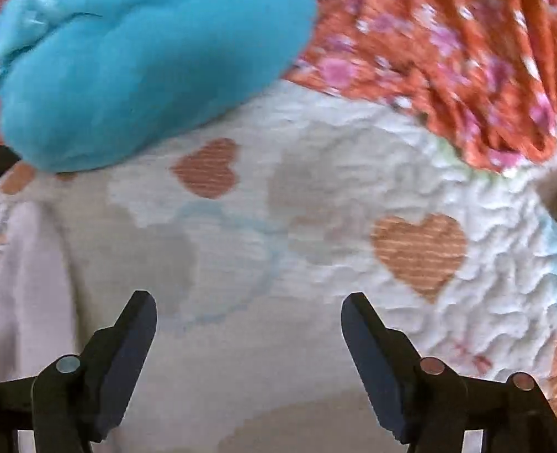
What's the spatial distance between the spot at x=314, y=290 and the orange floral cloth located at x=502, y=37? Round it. approximately 23 cm
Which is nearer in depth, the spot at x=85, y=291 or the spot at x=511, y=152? the spot at x=511, y=152
